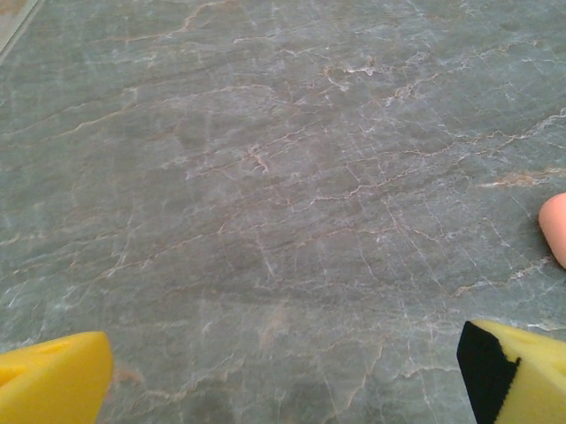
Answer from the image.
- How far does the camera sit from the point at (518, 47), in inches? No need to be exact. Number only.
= 10
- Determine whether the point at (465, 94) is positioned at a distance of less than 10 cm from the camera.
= No.
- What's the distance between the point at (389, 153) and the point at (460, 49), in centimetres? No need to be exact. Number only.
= 12
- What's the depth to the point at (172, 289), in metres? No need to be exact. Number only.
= 0.18
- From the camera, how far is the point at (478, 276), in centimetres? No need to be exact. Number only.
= 17
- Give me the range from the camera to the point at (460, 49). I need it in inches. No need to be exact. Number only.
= 10
